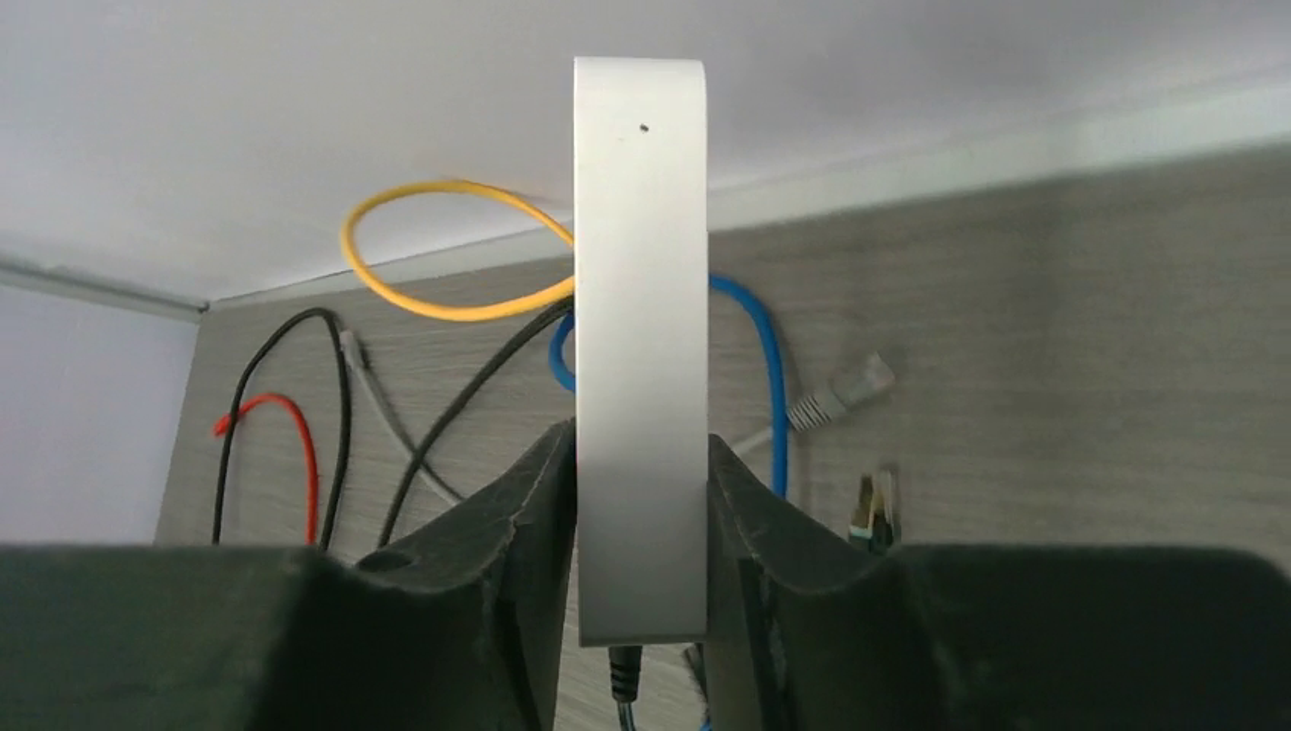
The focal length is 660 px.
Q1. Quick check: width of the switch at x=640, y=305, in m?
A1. Approx. 0.023 metres

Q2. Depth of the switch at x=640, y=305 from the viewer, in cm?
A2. Approx. 11.5 centimetres

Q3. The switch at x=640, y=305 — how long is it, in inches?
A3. Approx. 4.0 inches

